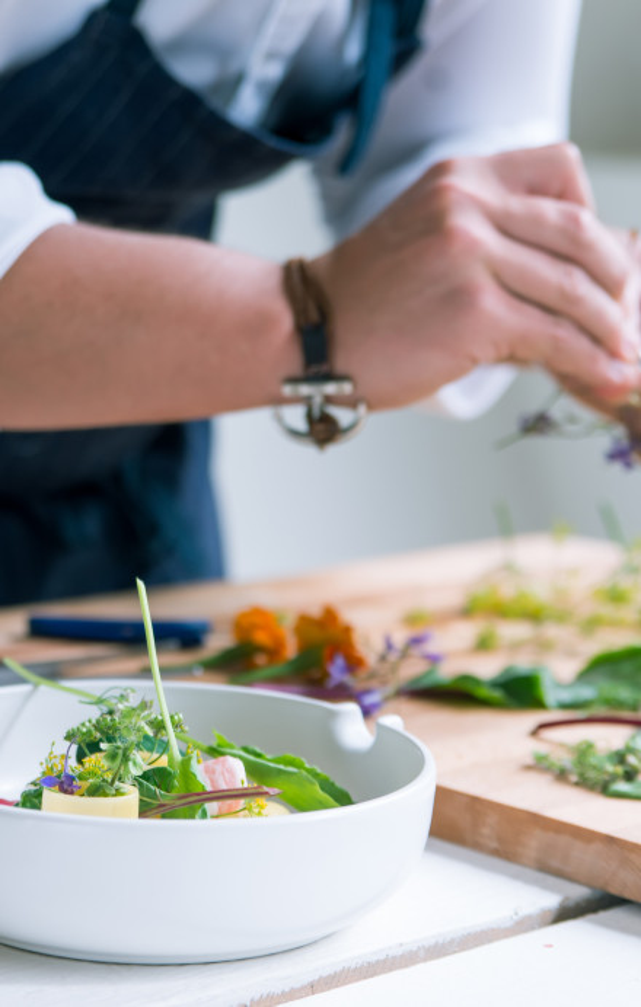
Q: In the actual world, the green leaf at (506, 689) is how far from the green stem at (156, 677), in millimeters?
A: About 264 mm.
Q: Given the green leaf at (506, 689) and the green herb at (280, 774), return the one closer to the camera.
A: The green herb, it seems.
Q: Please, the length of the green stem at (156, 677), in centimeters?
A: Estimated 6.0 cm.
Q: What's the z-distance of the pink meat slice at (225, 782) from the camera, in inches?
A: 23.7 in from the camera.
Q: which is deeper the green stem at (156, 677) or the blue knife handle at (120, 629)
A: The blue knife handle, it's more distant.
